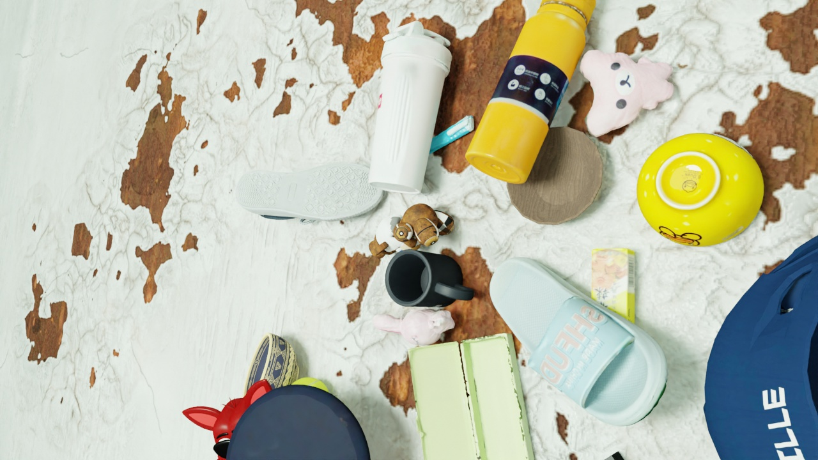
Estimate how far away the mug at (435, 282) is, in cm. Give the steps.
Opposite edges: (386, 289), (473, 290)
Real size across the line of sight ≈ 11.0 cm
Size in pixels = √((473 − 386)² + (290 − 289)²) = 87 px
Focal length ≈ 590 px
Depth = focal length × real size ÷ size in pixels = 590 × 11.0 ÷ 87 = 74.6 cm
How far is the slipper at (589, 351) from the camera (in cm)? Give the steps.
Opposite edges: (491, 276), (658, 402)
Real size across the line of sight ≈ 22.2 cm
Size in pixels = √((658 − 491)² + (402 − 276)²) = 209 px
Depth = focal length × real size ÷ size in pixels = 590 × 22.2 ÷ 209 = 62.7 cm
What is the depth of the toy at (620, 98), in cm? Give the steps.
Opposite edges: (580, 69), (672, 69)
Real size across the line of sight ≈ 10.2 cm
Size in pixels = 672 − 580 = 92 px
Depth = focal length × real size ÷ size in pixels = 590 × 10.2 ÷ 92 = 65.4 cm
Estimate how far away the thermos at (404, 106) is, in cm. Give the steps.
Opposite edges: (419, 21), (399, 192)
Real size across the line of sight ≈ 23.1 cm
Size in pixels = √((419 − 399)² + (192 − 21)²) = 172 px
Depth = focal length × real size ÷ size in pixels = 590 × 23.1 ÷ 172 = 79.2 cm
